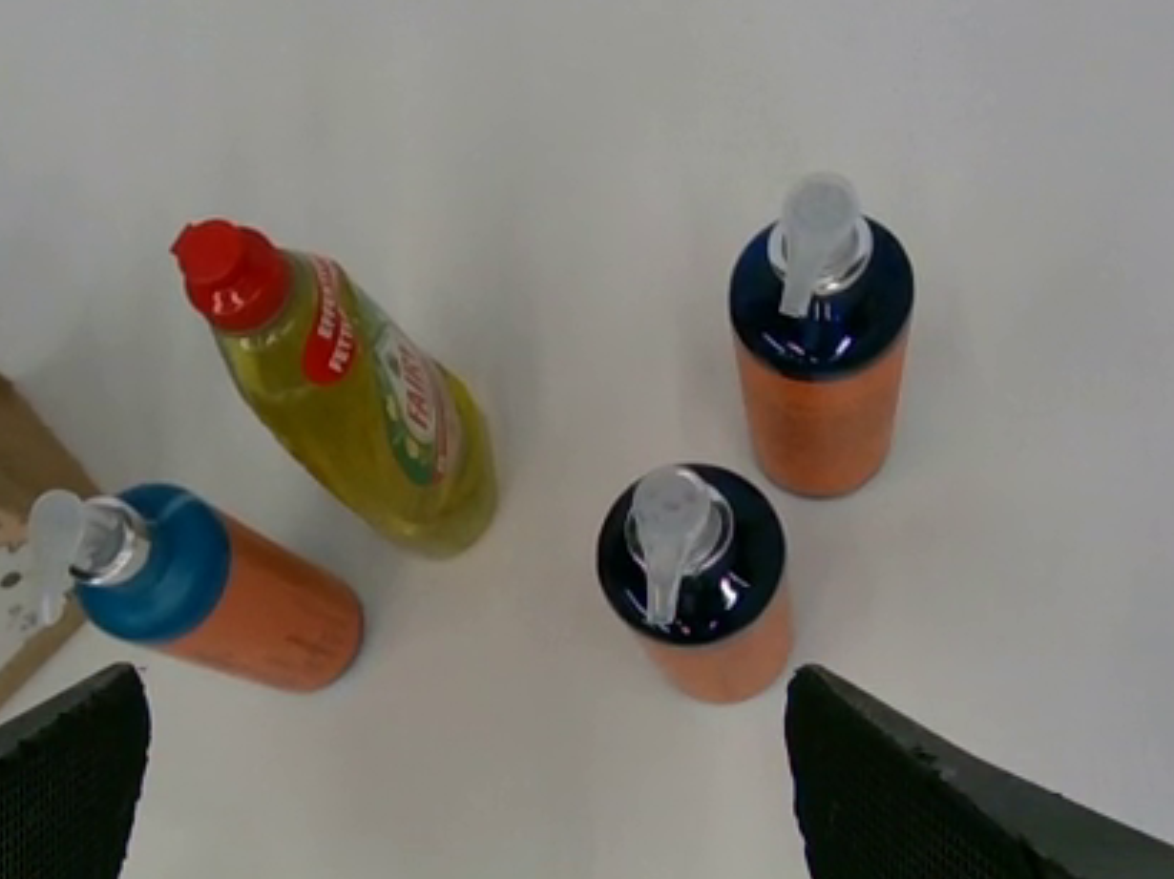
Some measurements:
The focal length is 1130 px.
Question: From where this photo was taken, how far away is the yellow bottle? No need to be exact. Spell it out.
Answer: Thirty-eight centimetres.

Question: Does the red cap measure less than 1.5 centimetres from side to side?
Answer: No.

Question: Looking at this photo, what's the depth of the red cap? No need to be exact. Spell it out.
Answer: Thirty-two centimetres.

